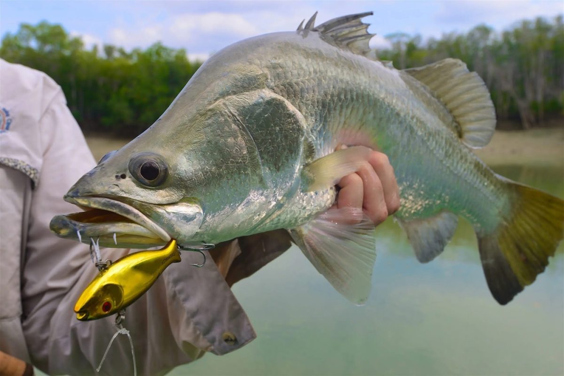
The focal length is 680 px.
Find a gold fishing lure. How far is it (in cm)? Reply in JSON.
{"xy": [124, 282], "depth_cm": 55.6}
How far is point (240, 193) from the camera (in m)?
0.639
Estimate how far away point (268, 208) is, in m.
0.670
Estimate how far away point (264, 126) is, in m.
0.669
